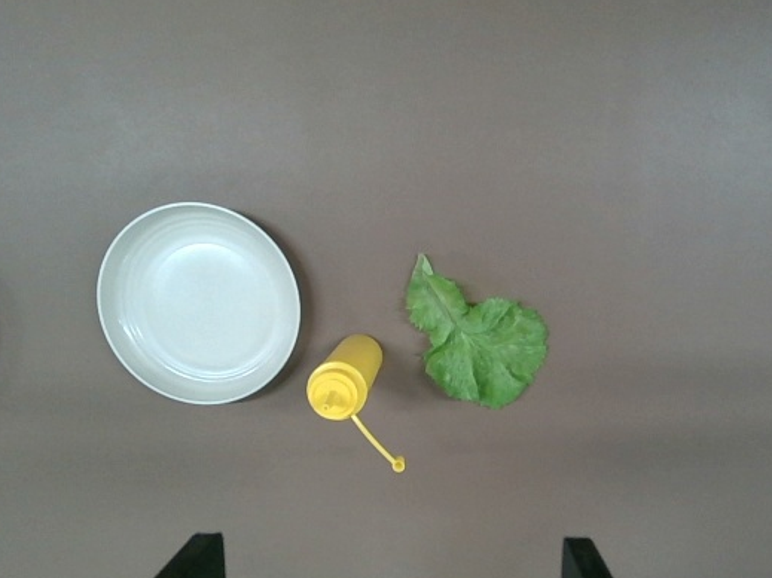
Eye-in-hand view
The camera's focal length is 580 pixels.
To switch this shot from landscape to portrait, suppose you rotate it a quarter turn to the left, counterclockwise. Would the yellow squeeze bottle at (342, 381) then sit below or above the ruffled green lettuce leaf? below
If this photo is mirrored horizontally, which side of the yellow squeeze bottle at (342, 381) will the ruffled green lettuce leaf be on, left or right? left
